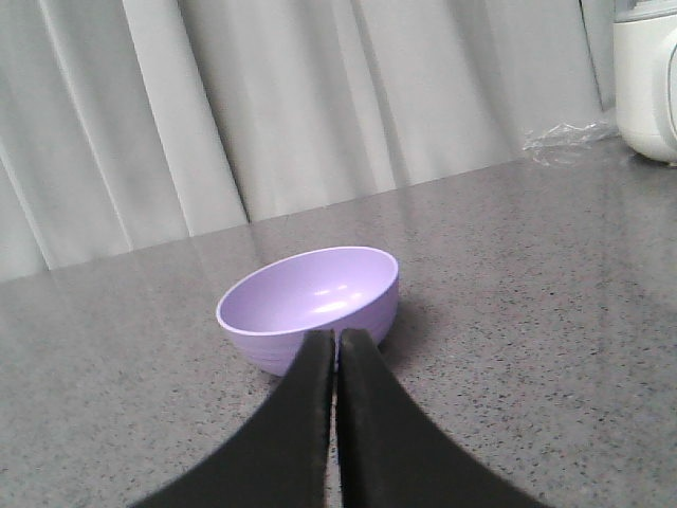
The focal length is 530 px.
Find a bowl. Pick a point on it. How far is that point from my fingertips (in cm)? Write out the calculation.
Where the fingertips would meet: at (339, 370), depth ~ 12.0 cm
Bowl: at (310, 304), depth ~ 42.9 cm
Ahead = object depth - fingertip depth = 42.9 - 12.0 = 30.9 cm
Right of the fingertips ~ -2.3 cm
Down from the fingertips ~ 2.3 cm
Total distance = sqrt(ahead**2 + right**2 + down**2) = sqrt(30.9**2 + (-2.3)**2 + 2.3**2) = 31.1 cm
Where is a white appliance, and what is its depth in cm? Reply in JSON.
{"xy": [645, 73], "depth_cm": 56.0}
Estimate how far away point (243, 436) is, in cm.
7.5
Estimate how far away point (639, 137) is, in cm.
60.3
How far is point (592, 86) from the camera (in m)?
0.78
